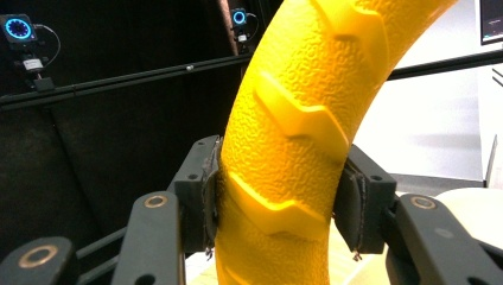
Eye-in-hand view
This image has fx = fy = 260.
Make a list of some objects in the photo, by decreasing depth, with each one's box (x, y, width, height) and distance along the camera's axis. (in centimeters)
motion capture camera: [230, 8, 17, 20]; 130.6 cm
motion capture camera: [0, 14, 38, 36]; 77.3 cm
black metal rail: [0, 50, 503, 62]; 75.7 cm

